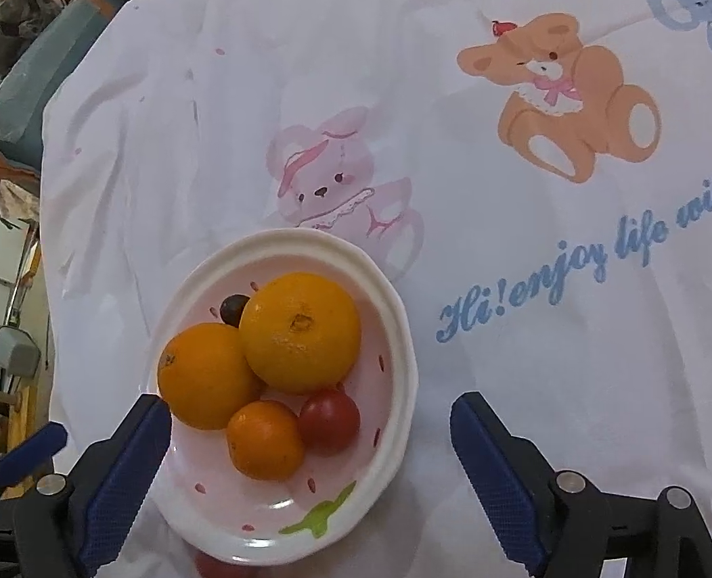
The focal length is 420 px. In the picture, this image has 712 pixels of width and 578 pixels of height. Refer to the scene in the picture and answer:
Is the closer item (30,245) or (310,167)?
(310,167)

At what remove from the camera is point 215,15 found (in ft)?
1.22

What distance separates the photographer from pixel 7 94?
358 mm

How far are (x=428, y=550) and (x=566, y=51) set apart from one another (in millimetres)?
287

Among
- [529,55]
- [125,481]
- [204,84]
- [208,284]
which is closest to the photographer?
[125,481]

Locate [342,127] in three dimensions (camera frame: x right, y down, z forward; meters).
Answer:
(-0.008, -0.113, 0.279)

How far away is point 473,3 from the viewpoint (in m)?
0.25

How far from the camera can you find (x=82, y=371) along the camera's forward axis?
11.60 inches

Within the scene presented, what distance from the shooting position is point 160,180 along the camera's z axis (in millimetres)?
357

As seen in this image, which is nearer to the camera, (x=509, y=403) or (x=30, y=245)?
(x=509, y=403)

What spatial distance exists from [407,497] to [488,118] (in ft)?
0.67

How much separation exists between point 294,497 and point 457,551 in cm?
9.6

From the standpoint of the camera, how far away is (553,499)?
0.07 metres

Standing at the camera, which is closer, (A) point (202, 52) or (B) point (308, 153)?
(B) point (308, 153)

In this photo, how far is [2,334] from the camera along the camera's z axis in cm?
143.5

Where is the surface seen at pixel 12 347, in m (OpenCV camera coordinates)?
(-1.505, 0.267, 1.376)

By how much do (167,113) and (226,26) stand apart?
118 millimetres

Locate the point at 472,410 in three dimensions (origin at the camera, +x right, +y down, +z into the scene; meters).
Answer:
(0.031, 0.032, 0.105)

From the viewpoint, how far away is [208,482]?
0.754 feet

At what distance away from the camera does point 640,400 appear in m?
0.14

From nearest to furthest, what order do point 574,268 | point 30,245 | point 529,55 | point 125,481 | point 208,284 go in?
point 125,481 → point 574,268 → point 529,55 → point 208,284 → point 30,245

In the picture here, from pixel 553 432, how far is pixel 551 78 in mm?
193

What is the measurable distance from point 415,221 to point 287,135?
0.14 meters
